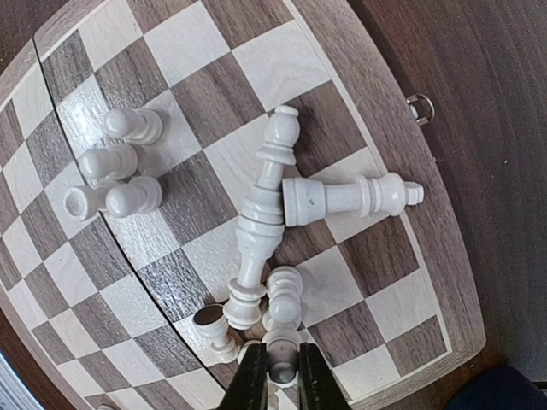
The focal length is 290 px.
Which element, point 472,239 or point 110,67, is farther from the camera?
point 472,239

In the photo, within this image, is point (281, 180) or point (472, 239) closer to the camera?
point (281, 180)

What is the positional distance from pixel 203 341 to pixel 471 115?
0.184 metres

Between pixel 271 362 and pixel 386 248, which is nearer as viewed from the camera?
pixel 271 362

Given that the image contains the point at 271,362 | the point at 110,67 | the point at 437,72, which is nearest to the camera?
the point at 271,362

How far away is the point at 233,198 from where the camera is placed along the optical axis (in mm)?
116

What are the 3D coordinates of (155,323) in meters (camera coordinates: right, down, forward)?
(-0.061, 0.060, 0.127)

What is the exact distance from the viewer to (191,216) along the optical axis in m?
0.118

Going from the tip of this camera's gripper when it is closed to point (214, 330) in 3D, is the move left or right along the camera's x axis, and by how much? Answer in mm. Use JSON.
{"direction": "left", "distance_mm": 28}

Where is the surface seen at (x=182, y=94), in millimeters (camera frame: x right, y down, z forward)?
(-39, -45, 109)

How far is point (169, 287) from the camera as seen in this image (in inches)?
4.86

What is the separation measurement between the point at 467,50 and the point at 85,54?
0.661ft

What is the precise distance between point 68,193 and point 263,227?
73 millimetres

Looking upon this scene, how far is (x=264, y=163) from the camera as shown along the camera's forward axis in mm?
103

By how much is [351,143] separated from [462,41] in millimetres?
102

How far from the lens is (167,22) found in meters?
0.104

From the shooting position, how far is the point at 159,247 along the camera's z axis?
0.120 meters

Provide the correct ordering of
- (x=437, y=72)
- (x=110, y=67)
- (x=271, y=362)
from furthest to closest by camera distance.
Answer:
(x=437, y=72), (x=110, y=67), (x=271, y=362)

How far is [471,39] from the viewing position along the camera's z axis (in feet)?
0.402

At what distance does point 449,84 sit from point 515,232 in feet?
0.336

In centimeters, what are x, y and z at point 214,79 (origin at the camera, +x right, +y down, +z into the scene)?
(-2.5, -5.0, 10.8)

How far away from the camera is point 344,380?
0.431ft

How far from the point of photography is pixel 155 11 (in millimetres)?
103

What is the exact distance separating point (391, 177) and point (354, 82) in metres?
0.041

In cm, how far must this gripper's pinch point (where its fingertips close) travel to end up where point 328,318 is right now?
3.9

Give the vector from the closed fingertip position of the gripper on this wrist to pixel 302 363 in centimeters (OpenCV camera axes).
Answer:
(0.6, -0.5, -1.3)

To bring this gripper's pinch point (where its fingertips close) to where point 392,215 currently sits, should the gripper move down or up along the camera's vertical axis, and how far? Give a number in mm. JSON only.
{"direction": "up", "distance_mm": 50}
